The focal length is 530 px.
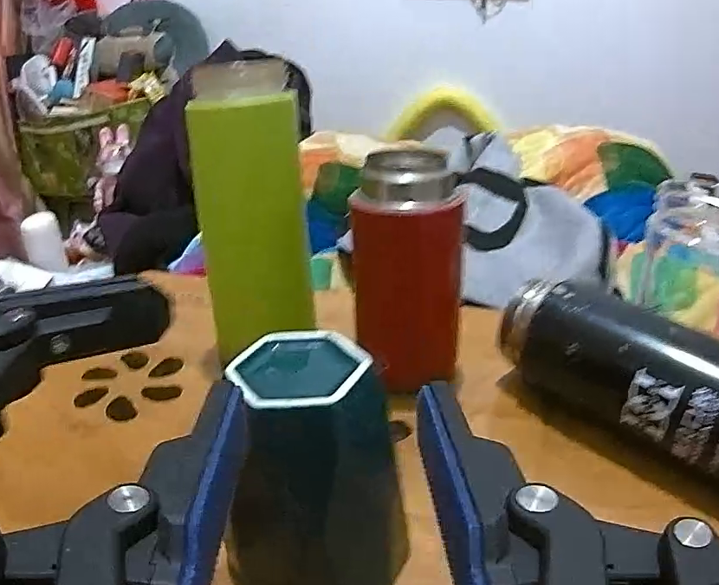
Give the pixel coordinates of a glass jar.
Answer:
(697, 242)

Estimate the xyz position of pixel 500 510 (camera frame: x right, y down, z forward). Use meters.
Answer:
(0.023, 0.035, 0.079)

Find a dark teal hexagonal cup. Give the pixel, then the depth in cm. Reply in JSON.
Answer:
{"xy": [316, 493], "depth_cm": 15.4}

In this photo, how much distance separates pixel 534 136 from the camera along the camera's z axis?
3.377ft

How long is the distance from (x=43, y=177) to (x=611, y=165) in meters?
1.894

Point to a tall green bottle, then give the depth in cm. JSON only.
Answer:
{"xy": [251, 233], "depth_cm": 28.8}

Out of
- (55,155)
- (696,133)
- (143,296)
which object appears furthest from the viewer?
(55,155)

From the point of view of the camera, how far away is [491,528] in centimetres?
7.6

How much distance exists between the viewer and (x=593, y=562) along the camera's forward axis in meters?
0.065

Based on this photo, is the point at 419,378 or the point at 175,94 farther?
the point at 175,94

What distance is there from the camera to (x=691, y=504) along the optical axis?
0.666 feet

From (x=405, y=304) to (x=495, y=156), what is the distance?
0.461 metres

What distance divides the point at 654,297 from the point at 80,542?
29.2 centimetres

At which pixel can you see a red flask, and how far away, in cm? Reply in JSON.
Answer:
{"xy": [407, 276], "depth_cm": 26.9}

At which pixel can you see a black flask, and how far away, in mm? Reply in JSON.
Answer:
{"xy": [684, 411], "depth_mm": 203}

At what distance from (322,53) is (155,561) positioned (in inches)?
74.84

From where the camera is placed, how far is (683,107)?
4.843ft

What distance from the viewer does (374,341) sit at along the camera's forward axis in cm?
29.2

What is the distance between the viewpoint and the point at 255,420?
0.150 meters

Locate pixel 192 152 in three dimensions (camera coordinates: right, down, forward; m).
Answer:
(-0.091, -0.077, 0.278)

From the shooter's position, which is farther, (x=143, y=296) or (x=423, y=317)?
(x=423, y=317)

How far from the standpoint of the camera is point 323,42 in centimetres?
173.0
